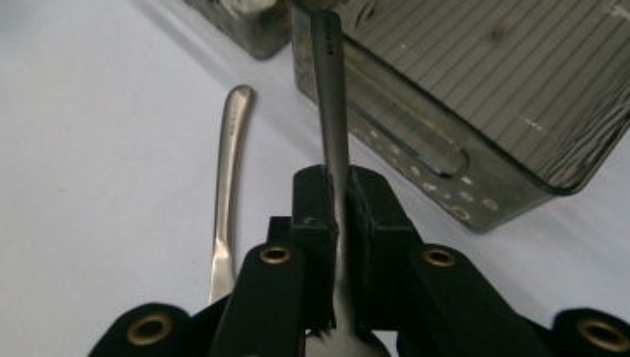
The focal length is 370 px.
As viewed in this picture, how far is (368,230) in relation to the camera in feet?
0.265

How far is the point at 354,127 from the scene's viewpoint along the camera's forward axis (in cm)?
22.4

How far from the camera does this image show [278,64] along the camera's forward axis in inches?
10.05

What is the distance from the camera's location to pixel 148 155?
0.763 ft

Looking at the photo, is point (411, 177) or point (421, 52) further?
point (421, 52)

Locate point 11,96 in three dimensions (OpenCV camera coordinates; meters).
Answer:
(-0.217, -0.058, 0.253)

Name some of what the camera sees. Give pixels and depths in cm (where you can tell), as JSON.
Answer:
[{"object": "knife", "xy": [227, 186], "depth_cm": 22.3}, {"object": "utensil", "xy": [328, 91]}]

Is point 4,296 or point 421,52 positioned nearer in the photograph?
point 4,296

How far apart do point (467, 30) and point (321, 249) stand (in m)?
0.246

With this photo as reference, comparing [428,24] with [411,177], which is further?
[428,24]

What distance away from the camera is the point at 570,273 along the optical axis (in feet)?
0.664

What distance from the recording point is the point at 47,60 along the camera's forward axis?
10.37 inches

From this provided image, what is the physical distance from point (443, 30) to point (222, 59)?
0.159 m

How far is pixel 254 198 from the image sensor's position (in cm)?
22.0

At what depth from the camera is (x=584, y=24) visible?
0.873ft

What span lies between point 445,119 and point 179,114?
16.9 cm

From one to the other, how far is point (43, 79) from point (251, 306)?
0.941 feet

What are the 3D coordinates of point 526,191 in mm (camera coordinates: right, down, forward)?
(85, 5, 155)
